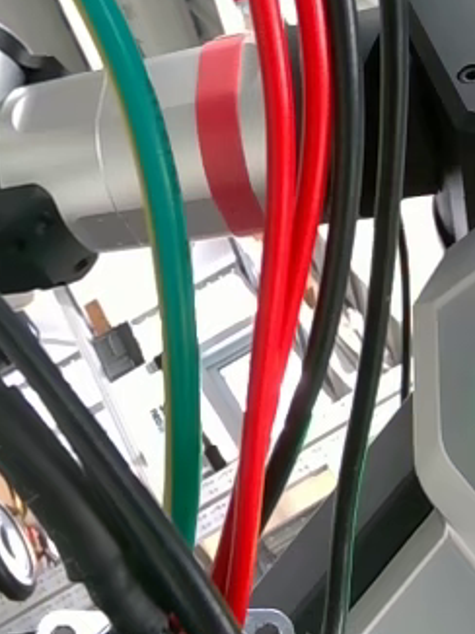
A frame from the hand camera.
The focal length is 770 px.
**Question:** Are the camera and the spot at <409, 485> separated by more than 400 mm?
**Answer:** No.

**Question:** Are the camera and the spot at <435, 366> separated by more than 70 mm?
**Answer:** Yes.

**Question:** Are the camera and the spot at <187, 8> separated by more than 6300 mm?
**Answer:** No.

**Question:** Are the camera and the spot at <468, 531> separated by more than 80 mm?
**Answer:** Yes.

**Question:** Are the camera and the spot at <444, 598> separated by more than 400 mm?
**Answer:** No.

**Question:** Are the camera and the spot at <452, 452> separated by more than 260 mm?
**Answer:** No.

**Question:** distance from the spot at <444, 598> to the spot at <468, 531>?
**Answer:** Going straight from the spot at <444, 598> to the spot at <468, 531> covers 15 mm.

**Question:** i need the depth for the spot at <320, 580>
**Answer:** From the look of it, the spot at <320, 580> is 185 mm from the camera.

